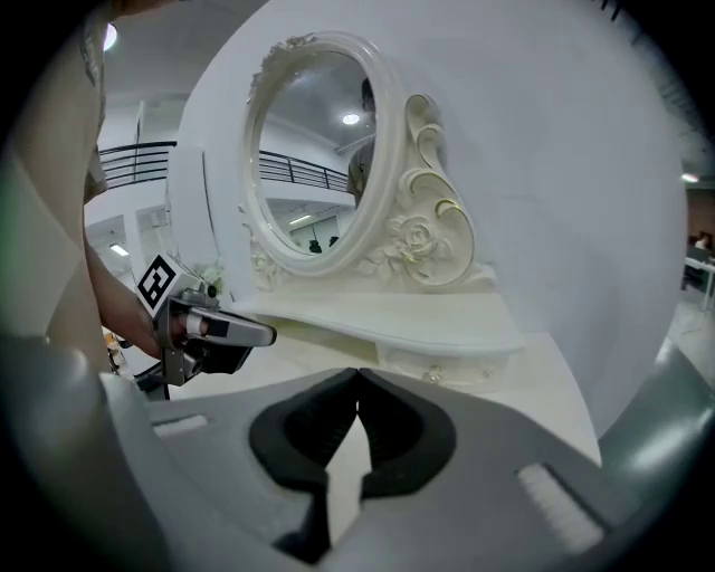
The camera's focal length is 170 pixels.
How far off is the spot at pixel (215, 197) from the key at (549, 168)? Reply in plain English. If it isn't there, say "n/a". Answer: n/a
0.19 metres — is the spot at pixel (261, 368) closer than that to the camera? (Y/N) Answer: N
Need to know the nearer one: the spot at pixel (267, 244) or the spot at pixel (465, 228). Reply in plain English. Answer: Looking at the spot at pixel (267, 244) and the spot at pixel (465, 228), the camera sits closer to the spot at pixel (465, 228).
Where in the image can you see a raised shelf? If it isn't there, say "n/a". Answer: (448, 318)
